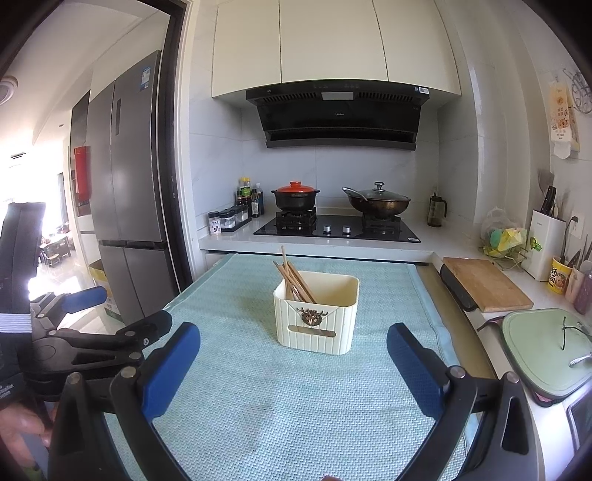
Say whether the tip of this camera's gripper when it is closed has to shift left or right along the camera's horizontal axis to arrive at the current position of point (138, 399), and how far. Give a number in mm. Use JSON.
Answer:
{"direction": "left", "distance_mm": 58}

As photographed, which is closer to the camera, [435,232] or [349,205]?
[435,232]

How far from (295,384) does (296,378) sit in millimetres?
13

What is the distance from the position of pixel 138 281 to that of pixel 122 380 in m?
1.42

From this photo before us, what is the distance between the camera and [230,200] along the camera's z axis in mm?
1264

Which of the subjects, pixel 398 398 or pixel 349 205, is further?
pixel 349 205

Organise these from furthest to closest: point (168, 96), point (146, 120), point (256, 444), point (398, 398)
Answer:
point (146, 120) > point (168, 96) > point (398, 398) > point (256, 444)

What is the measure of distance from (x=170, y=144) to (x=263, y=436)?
3.356ft

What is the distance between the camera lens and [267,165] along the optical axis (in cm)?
135.8

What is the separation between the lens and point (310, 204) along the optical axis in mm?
1115

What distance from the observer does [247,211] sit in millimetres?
1281

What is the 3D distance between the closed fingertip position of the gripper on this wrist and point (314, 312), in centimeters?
27.9

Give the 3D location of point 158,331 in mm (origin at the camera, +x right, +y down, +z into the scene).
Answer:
(-93, 52, 132)

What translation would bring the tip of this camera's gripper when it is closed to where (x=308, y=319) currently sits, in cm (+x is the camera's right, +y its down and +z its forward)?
(2.8, 8.0, 28.0)

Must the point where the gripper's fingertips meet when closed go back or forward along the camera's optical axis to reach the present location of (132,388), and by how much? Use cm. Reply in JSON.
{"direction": "back", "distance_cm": 7.1}

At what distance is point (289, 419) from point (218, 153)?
1194 millimetres

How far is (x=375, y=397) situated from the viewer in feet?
1.05

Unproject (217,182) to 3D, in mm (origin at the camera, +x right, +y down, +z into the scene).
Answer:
(-397, -386, 1115)

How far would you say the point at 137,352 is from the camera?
0.325 feet

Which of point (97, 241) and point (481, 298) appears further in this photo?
point (97, 241)

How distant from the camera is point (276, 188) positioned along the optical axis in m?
1.40

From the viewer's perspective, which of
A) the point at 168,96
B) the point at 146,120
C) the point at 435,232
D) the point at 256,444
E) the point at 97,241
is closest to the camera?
the point at 256,444

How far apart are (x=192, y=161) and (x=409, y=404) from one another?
111.3 centimetres

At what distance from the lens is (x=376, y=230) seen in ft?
3.29

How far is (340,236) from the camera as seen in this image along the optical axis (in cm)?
94.5

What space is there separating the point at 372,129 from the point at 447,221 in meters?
0.65

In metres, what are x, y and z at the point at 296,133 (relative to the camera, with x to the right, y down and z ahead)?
(0.021, -0.695, 1.159)
